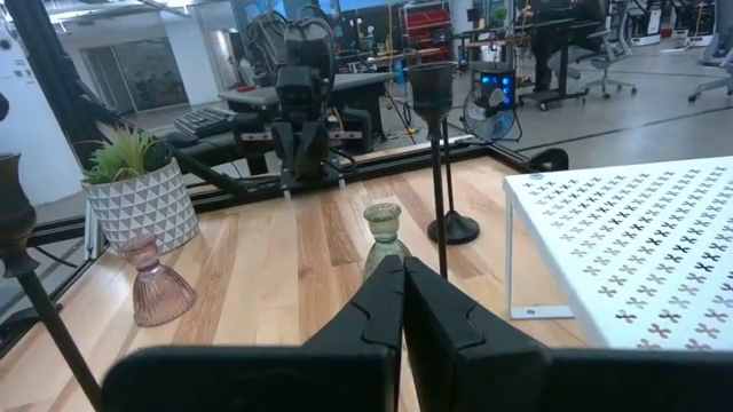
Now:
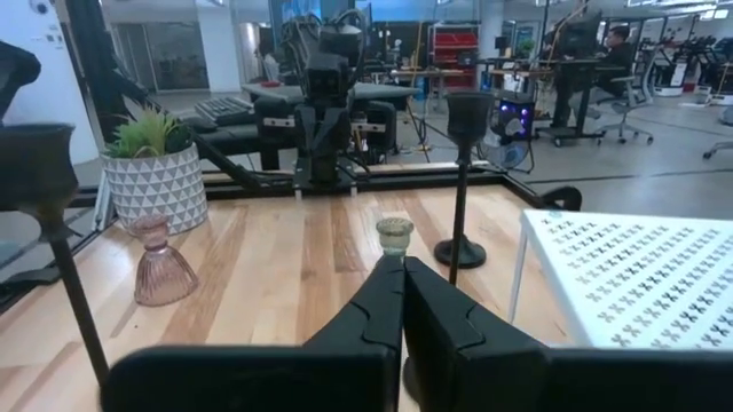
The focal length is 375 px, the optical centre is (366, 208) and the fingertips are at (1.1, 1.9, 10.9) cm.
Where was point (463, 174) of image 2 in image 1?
[437, 150]
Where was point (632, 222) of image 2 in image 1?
[613, 173]
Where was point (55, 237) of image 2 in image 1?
[20, 271]
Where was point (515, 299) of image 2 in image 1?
[509, 266]
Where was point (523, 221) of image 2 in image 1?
[506, 188]
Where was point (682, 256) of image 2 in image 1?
[664, 200]
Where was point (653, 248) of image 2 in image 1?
[635, 196]
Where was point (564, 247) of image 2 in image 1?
[547, 208]
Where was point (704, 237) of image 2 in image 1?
[685, 178]
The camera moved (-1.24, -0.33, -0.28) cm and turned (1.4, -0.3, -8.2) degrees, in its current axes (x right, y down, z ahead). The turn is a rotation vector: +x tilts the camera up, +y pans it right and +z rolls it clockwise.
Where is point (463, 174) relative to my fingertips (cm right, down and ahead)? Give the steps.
Match in image 1: (437, 150)
Lens distortion: small
With the camera's turn undone = (437, 150) rotated by (-1.4, 0.3, 8.2) degrees = (446, 170)
Shift in x = 446 − 463 = -17 px
Pixels from centre = 446 − 366 = 80 px
Depth = (focal length × move right − pixels from centre × move ahead) / shift = (375 × (-1.24) − 80 × (-0.28)) / (-17) = (-465 − (-22.4)) / (-17) = -442.6 / (-17) = 26.0 cm
Right of the camera = (x − centre x) × depth / focal length = (463 − 366) × 26.0 / 375 = 6.7 cm
Down from the camera = (y − centre y) × depth / focal length = (174 − 208) × 26.0 / 375 = -2.4 cm
From the fingertips = (right, down, depth) − fingertips = (6.7, -2.4, 26.0) − (1.1, 1.9, 10.9) = (5.6, -4.3, 15.1) cm
Between the fingers? no
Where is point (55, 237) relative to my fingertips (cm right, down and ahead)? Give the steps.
Match in image 1: (20, 271)
Lens distortion: small
With the camera's turn undone = (20, 271) rotated by (-1.4, 0.3, 8.2) degrees = (17, 230)
Shift in x = 17 − 55 = -38 px
Pixels from centre = 17 − 366 = -349 px
Depth = (focal length × move right − pixels from centre × move ahead) / shift = (375 × (-1.24) − (-349) × (-0.28)) / (-38) = (-465 − 97.72) / (-38) = -562.72 / (-38) = 14.8 cm
Right of the camera ≈ -12.5 cm
Down from the camera ≈ 1.2 cm
From the fingertips = (right, down, depth) − fingertips = (-12.5, 1.2, 14.8) − (1.1, 1.9, 10.9) = (-13.6, -0.7, 3.9) cm
Between the fingers? no
